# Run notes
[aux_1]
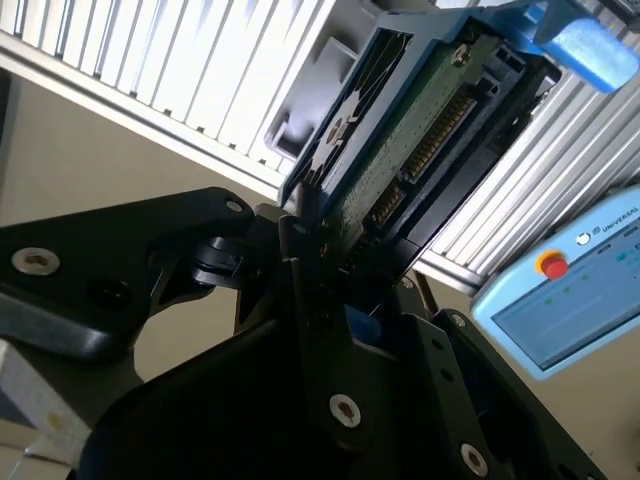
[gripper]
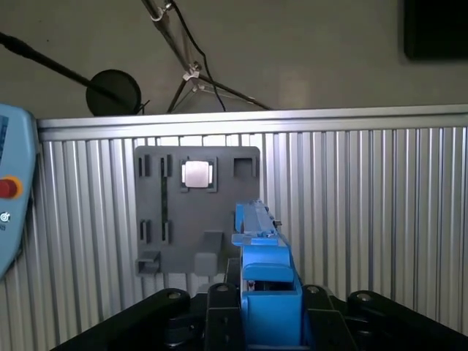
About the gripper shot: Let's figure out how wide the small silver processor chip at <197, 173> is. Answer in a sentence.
Measured across, the small silver processor chip at <197, 173> comes to 4.6 cm.

